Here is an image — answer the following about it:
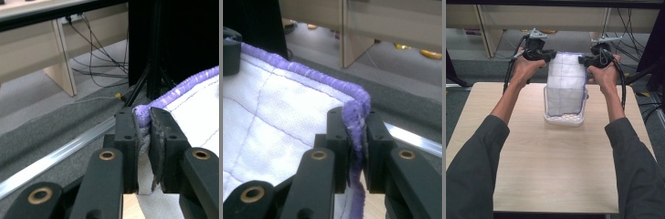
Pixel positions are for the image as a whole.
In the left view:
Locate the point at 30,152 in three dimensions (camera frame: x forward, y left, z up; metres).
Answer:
(1.291, 0.494, -0.273)

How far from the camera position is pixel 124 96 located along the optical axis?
1603mm

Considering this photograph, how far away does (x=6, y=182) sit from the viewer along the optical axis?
112.2 cm

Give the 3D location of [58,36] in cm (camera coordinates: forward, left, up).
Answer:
(137.5, 34.0, 49.3)

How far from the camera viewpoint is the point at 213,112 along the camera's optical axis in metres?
0.14

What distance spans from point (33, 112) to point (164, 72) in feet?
3.43

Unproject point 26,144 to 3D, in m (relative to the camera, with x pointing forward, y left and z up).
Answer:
(1.346, 0.544, -0.231)

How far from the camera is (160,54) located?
1.33 m

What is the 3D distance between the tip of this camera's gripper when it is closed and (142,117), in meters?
0.008

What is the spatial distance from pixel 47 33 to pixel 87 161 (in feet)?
2.87

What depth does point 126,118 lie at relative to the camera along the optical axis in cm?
10.6

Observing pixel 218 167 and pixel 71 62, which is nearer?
pixel 218 167

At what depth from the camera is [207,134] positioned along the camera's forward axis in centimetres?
13.5

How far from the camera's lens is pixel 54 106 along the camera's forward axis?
1630mm

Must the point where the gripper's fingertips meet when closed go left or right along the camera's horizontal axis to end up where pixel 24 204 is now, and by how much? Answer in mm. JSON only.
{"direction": "left", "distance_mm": 41}

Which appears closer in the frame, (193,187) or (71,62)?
(193,187)

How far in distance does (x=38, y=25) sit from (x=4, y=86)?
0.89 meters

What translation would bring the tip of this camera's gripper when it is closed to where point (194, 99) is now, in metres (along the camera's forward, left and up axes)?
(0.030, -0.044, 0.015)

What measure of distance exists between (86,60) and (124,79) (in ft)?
1.72

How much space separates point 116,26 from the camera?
5.193ft

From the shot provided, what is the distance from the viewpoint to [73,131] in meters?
1.41

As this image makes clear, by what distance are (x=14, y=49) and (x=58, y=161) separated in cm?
74.7

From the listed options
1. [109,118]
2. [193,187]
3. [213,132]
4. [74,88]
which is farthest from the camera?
[74,88]

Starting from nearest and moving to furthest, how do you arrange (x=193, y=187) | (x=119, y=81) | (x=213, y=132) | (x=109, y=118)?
(x=193, y=187)
(x=213, y=132)
(x=109, y=118)
(x=119, y=81)

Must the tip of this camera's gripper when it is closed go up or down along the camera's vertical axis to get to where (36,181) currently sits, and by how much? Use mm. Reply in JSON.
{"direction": "down", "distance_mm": 389}

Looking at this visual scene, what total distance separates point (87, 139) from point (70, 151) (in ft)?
0.43

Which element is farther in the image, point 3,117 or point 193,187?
point 3,117
